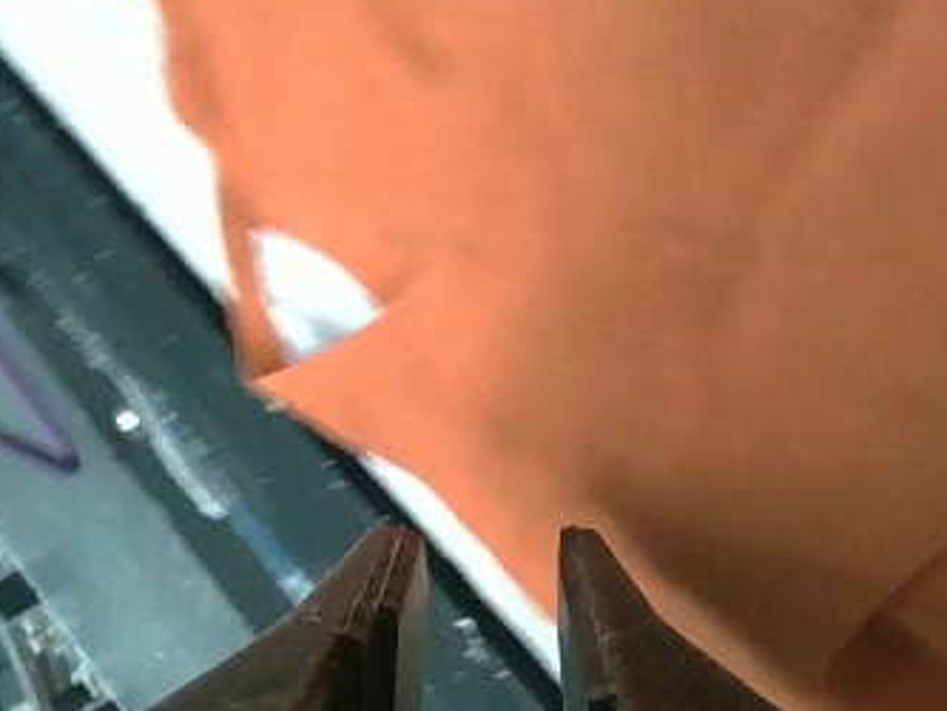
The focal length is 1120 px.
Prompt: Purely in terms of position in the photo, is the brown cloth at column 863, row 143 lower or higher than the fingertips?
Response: higher

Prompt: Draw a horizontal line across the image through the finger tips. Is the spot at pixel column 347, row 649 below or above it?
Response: below

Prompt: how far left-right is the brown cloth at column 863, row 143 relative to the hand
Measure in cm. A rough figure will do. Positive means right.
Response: 4

